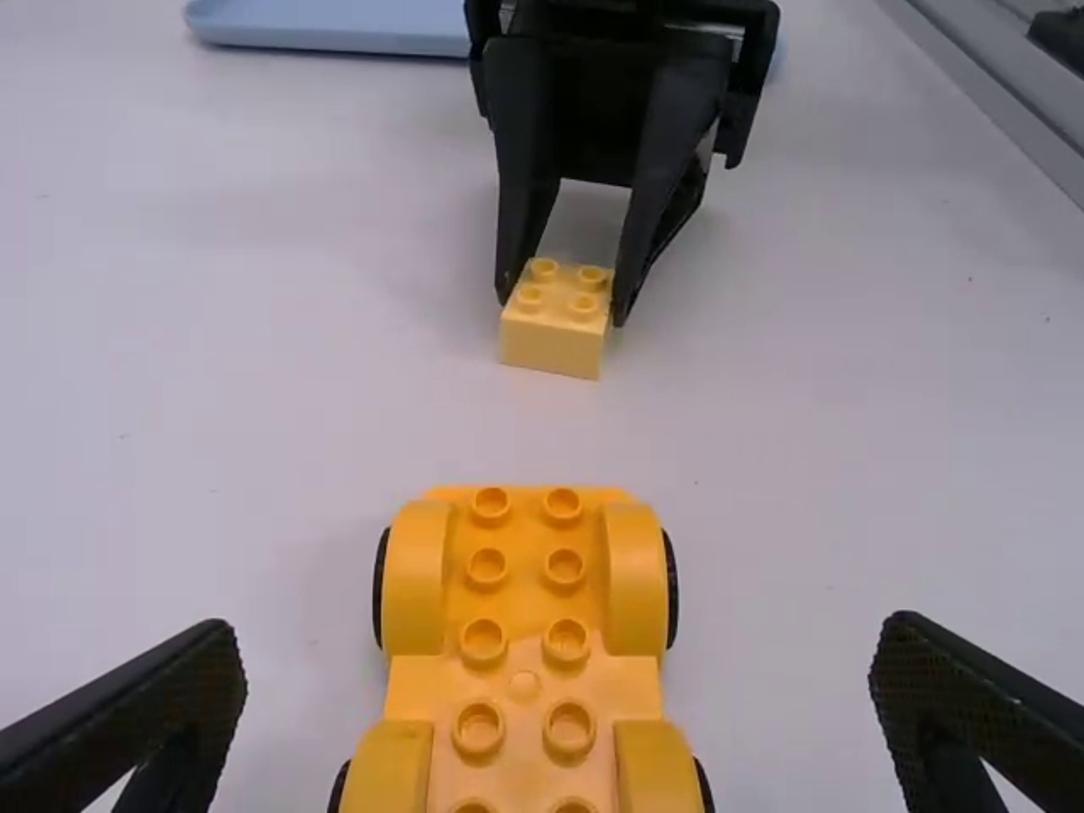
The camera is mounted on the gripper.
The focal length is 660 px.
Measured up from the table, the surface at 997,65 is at 1.9 centimetres.
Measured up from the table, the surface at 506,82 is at 7.0 centimetres.
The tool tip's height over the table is 5.4 centimetres.
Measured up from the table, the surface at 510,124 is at 6.1 centimetres.
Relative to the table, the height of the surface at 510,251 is 3.2 centimetres.
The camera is 14.6 centimetres above the table.
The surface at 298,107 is 0.0 centimetres above the table.
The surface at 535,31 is 8.0 centimetres above the table.
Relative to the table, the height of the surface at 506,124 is 6.1 centimetres.
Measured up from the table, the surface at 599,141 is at 4.1 centimetres.
